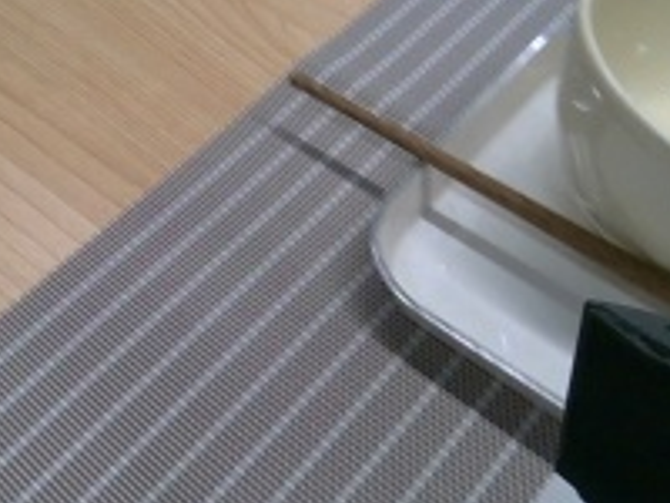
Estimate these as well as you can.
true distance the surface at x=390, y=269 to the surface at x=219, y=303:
5 centimeters
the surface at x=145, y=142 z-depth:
26 centimeters
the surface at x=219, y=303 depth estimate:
23 centimeters
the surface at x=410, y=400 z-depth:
21 centimeters
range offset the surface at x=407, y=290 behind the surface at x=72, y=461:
4 centimeters
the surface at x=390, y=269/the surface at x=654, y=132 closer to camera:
The surface at x=654, y=132
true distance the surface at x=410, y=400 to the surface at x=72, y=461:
10 centimeters
